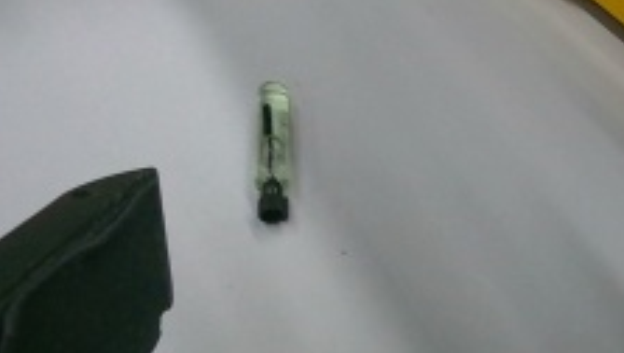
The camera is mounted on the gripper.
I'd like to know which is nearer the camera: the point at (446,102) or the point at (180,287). The point at (180,287).
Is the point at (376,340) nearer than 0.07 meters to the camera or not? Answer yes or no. No.
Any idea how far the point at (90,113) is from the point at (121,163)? Around 0.025 meters.
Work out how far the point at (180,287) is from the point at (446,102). Around 0.109 meters.
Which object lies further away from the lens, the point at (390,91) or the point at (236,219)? The point at (390,91).
